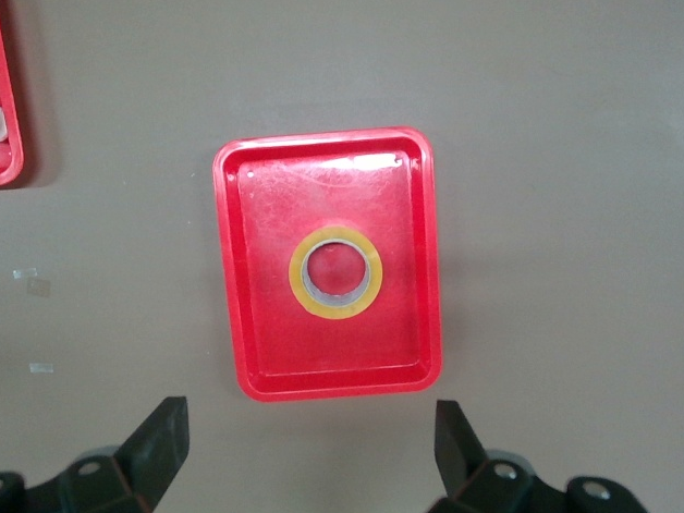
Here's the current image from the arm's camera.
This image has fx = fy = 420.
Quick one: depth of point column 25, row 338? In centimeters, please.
56.4 cm.
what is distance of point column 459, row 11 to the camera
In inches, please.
19.9 in.
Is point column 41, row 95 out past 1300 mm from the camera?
No.
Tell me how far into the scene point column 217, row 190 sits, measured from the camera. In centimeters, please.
50.7 cm.
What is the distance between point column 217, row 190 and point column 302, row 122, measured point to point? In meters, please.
0.134 m.
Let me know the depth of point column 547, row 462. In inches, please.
23.1 in.
